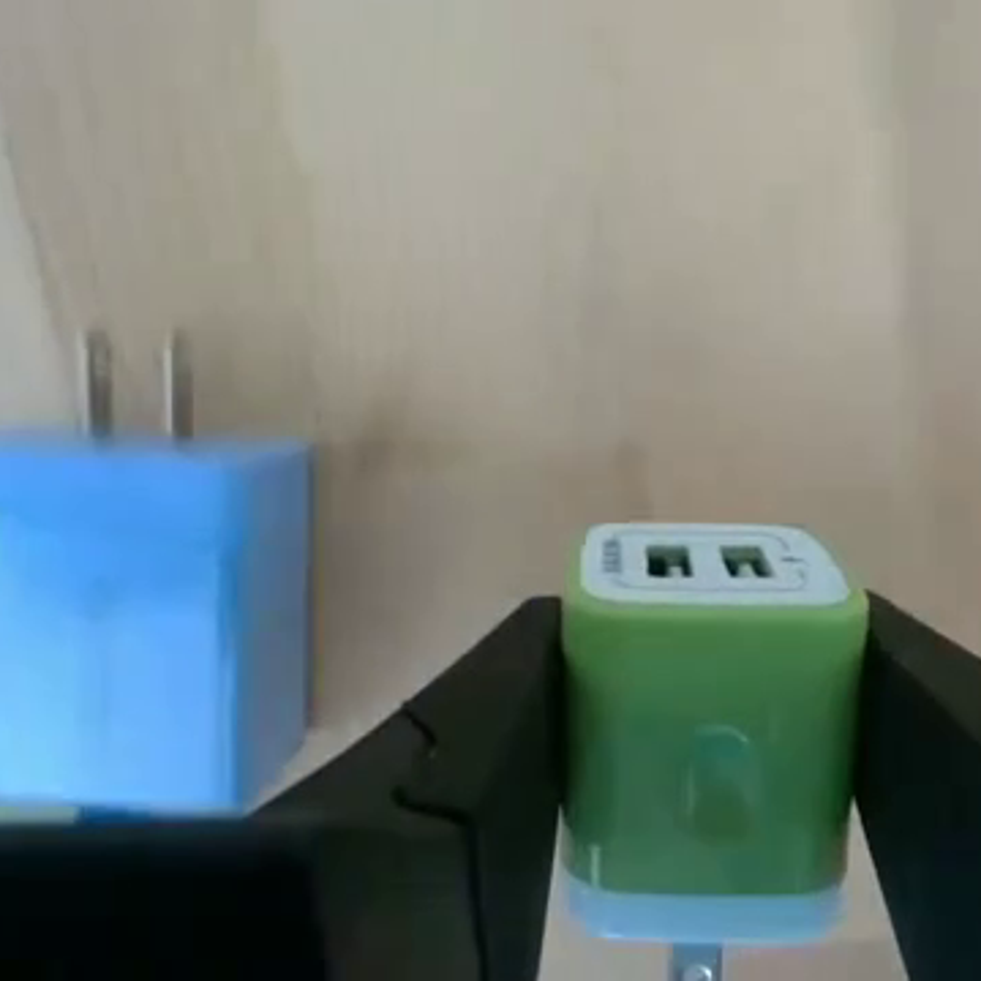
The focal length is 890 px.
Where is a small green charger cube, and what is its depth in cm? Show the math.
Pixel: (709, 715)
Endpoints: (570, 737), (854, 737)
Span in pixels = 854 - 570 = 284 px
Actual span ~ 2.8 cm
Distance = focal length * actual span / span in pixels = 890 * 2.8 / 284 = 8.8 cm
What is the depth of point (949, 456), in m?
0.153
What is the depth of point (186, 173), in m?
0.148
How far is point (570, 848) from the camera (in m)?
0.091
